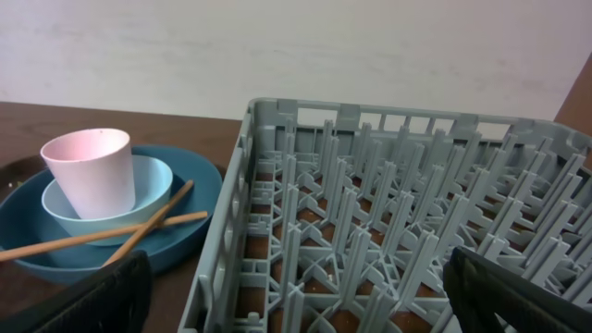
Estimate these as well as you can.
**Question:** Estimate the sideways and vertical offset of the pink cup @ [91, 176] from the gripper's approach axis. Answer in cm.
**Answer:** Shift 19.2 cm left and 5.5 cm down.

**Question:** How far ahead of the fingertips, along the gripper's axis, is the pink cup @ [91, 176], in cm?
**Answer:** Roughly 17.9 cm ahead of the tips.

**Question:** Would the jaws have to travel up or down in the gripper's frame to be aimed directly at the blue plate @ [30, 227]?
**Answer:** It's down in the gripper's frame.

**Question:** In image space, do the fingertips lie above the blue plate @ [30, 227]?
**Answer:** No.

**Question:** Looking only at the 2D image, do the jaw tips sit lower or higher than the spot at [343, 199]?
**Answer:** The jaw tips are lower in the 2D image.

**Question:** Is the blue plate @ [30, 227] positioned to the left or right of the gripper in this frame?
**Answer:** Looks like left.

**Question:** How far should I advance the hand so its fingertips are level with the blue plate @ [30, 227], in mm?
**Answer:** Approx. 161 mm.

